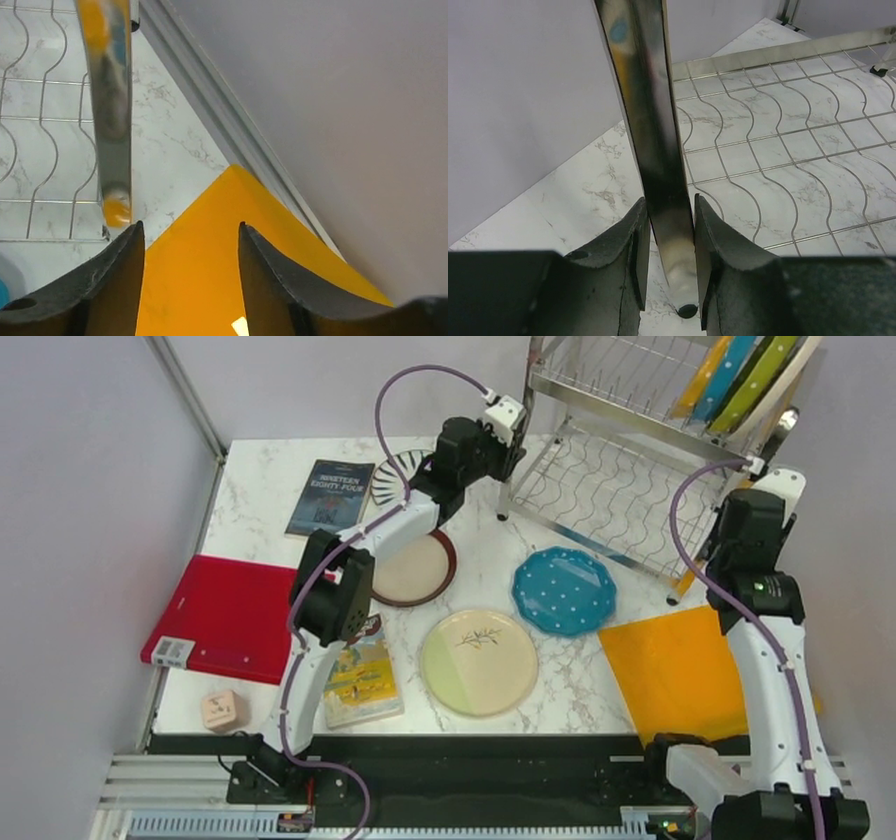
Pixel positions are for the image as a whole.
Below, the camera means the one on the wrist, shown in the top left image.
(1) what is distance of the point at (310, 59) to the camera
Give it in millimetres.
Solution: about 345 millimetres
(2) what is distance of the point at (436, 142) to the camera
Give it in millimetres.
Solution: about 278 millimetres
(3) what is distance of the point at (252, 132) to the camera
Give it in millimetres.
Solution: about 488 millimetres
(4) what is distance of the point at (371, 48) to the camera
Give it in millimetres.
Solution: about 285 millimetres
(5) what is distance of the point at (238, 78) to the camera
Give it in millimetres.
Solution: about 467 millimetres
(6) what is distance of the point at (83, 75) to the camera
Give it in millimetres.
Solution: about 417 millimetres
